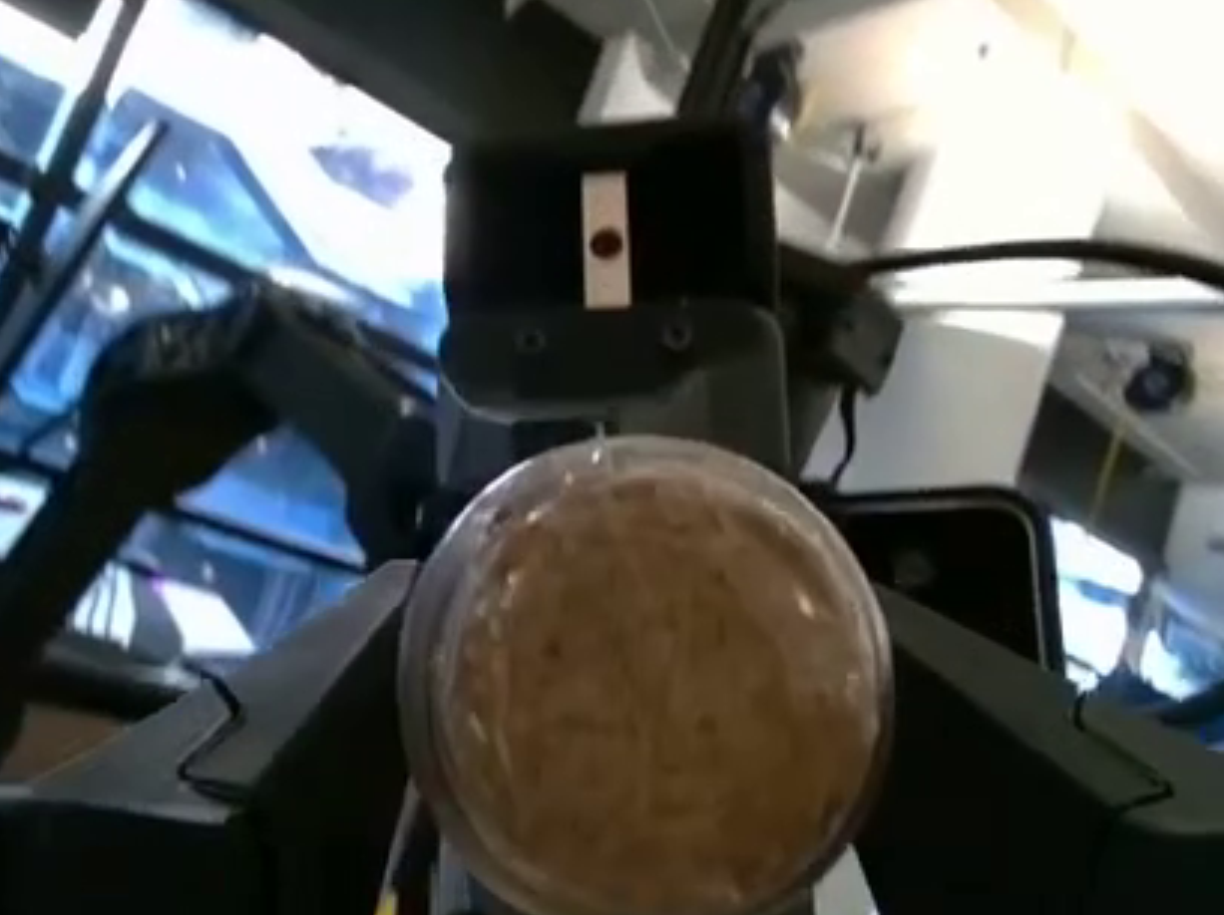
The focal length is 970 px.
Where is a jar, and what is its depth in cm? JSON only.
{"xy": [647, 665], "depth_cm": 7.8}
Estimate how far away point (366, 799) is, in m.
0.083
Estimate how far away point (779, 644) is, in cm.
7.7
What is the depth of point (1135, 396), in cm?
424.2
